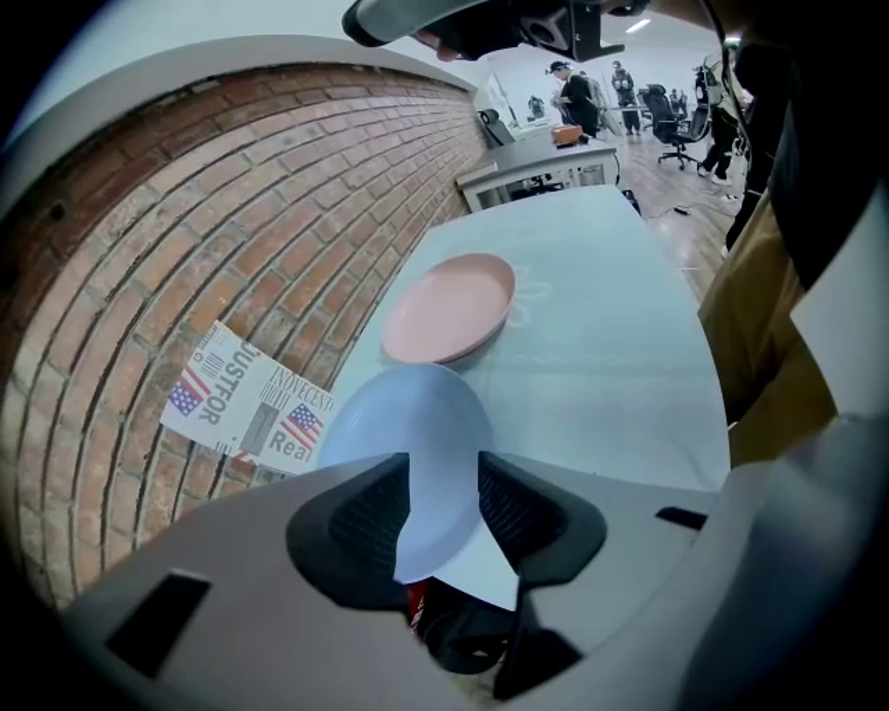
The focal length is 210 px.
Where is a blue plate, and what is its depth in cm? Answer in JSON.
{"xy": [418, 418], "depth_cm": 29.5}
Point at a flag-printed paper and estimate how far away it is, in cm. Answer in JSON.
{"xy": [252, 404], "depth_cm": 29.2}
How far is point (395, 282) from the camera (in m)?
0.635
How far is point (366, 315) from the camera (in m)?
0.581
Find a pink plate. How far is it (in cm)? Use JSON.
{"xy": [452, 310], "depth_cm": 41.7}
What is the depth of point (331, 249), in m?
0.479
